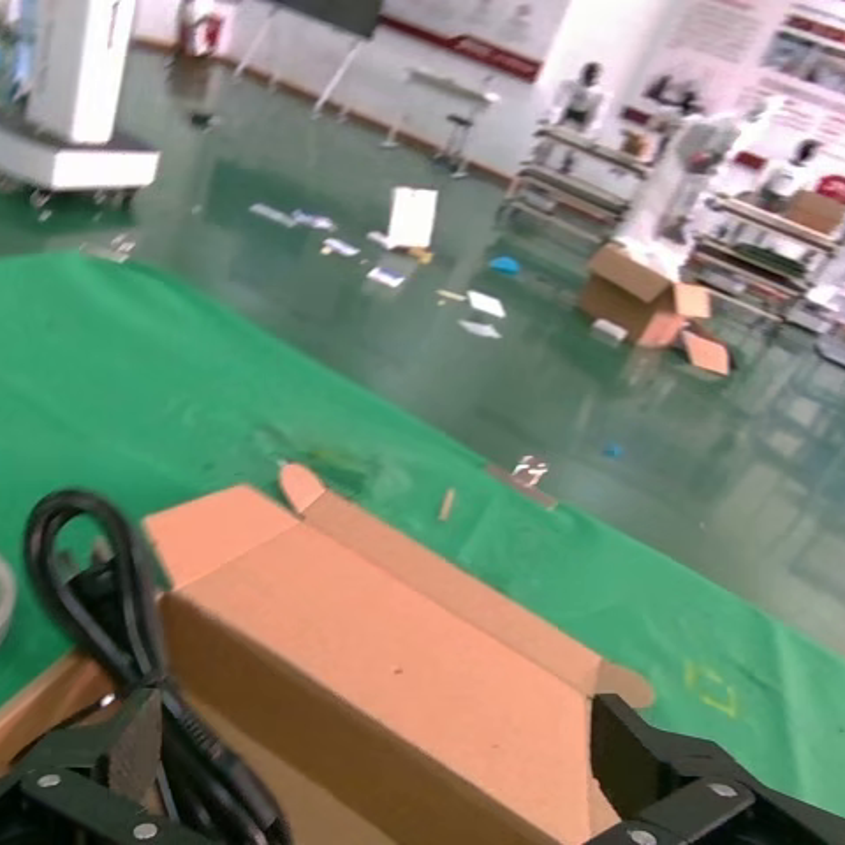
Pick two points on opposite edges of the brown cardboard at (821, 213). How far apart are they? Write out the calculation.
Physical size ≈ 43.4 cm
Edges: (791, 200), (840, 222)
Size in the image = √((840 − 791)² + (222 − 200)²) = 54 px
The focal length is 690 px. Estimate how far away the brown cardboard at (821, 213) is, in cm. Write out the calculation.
Distance from the camera = focal length × physical size / size in the image = 690 × 43.4 / 54 = 554.6 cm
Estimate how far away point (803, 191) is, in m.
5.738
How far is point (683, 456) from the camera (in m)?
3.123
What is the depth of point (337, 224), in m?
4.192
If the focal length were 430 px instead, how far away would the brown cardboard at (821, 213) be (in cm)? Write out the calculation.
Distance from the camera = focal length × physical size / size in the image = 430 × 43.4 / 54 = 345.6 cm
